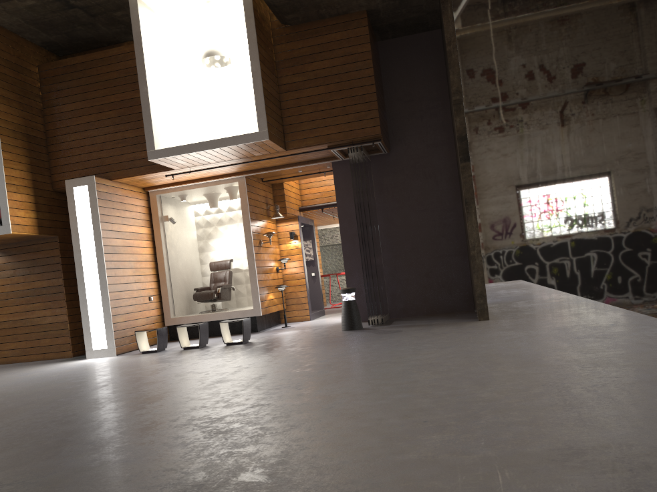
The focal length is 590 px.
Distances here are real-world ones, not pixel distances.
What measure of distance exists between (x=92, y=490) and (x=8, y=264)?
946 cm

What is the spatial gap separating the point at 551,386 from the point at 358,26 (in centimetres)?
739

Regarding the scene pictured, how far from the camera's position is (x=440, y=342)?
674 cm

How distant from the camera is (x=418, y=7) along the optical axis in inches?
387

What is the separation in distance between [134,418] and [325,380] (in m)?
1.61

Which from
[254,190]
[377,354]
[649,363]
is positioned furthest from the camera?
[254,190]

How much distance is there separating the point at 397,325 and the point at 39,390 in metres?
5.20

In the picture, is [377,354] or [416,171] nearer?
[377,354]

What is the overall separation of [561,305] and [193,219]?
792cm

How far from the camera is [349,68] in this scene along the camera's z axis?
971 cm

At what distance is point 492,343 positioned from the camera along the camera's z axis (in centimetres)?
620

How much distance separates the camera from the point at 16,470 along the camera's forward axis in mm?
3390

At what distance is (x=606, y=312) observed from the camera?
7.83m

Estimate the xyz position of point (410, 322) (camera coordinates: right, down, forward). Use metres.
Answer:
(1.35, 1.26, 9.75)

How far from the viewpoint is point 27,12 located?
9.82 m

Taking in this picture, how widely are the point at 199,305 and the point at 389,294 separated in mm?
4502

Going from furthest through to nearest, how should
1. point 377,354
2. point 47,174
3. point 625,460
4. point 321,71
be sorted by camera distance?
point 47,174 > point 321,71 > point 377,354 > point 625,460

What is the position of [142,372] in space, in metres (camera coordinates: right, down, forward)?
(-2.30, 1.57, 7.25)

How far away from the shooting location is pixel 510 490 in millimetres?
2236

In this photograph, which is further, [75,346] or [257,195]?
[257,195]

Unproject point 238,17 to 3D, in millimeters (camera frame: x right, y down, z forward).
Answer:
(-1575, -4022, 10649)

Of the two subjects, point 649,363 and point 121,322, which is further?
point 121,322

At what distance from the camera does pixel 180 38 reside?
10.9 m
